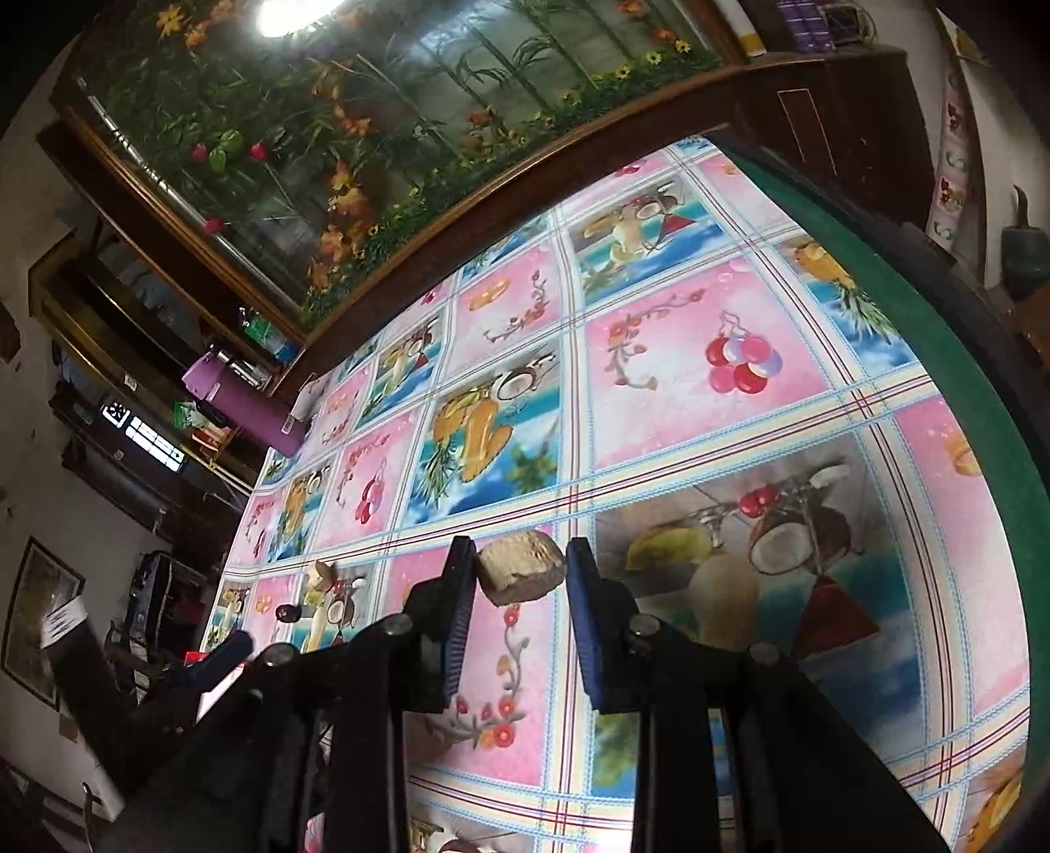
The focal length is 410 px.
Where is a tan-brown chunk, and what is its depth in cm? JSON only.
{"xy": [522, 574], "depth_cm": 10.9}
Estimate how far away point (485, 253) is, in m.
0.439
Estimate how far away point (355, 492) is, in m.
0.348
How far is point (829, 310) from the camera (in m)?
0.156
